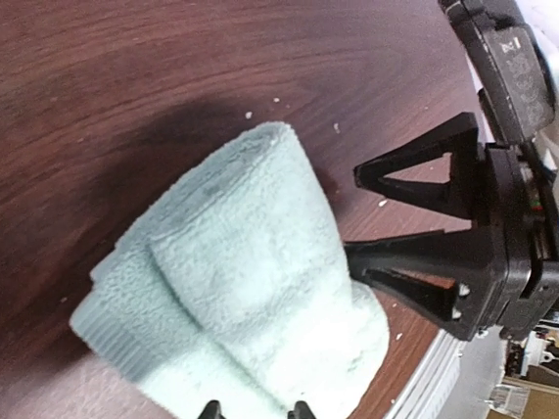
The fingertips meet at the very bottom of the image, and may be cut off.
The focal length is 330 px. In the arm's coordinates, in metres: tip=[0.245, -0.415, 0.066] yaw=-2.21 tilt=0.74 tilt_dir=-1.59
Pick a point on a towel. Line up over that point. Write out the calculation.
Towel: at (224, 299)
Where the gripper would land: (210, 382)
Gap right in the picture: about -0.001 m
Gap up in the picture: about 0.034 m
Picture right, in the arm's axes = (cos(yaw), sin(yaw)) = (cos(-2.21), sin(-2.21)) = (-0.597, -0.803)
Picture up, in the arm's axes = (-sin(yaw), cos(yaw)) = (0.803, -0.597)
Move = gap right * picture right + gap up * picture up = -0.001 * (-0.597, -0.803) + 0.034 * (0.803, -0.597) = (0.028, -0.019) m
Target = tip + move = (0.245, -0.415) + (0.028, -0.019) = (0.273, -0.434) m
Length of the move = sqrt(0.028^2 + (-0.019)^2) = 0.034 m
Lined up before the move (within 0.02 m)? 0.034 >= 0.02, so no
